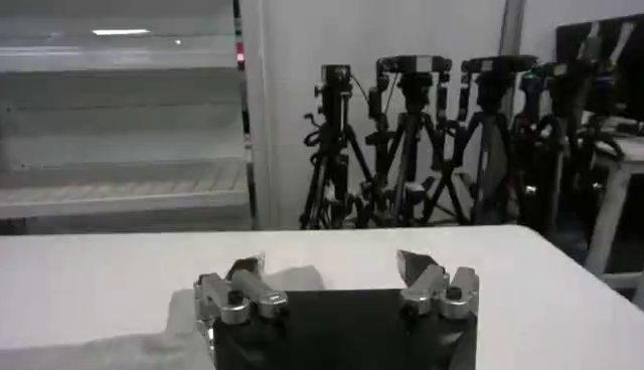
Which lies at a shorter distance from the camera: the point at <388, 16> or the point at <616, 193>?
The point at <616, 193>.
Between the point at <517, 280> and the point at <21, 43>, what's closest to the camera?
The point at <517, 280>.
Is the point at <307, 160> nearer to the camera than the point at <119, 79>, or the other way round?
The point at <119, 79>.
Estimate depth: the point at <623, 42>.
45.4 inches.
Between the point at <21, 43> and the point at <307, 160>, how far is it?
42.2 inches.
